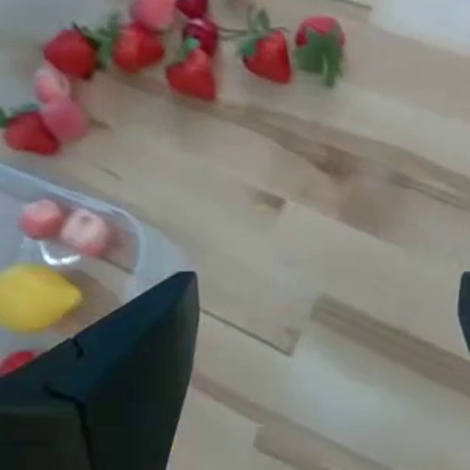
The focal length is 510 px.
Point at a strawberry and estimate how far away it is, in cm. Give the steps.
Position in the image: (190, 72)
Edges: (191, 39), (191, 95)
Apparent size = 95 - 39 = 56 px
Actual size ≈ 3.6 cm
Depth = focal length · actual size / apparent size = 510 · 3.6 / 56 = 32.8 cm
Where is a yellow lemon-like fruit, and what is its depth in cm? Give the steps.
Position in the image: (30, 295)
Edges: (8, 268), (50, 324)
Apparent size = √((50 - 8)² + (324 - 268)²) = 70 px
Actual size ≈ 4.6 cm
Depth = focal length · actual size / apparent size = 510 · 4.6 / 70 = 33.5 cm
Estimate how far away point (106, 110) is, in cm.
36.5
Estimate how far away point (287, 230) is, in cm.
32.2
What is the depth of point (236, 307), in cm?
31.8
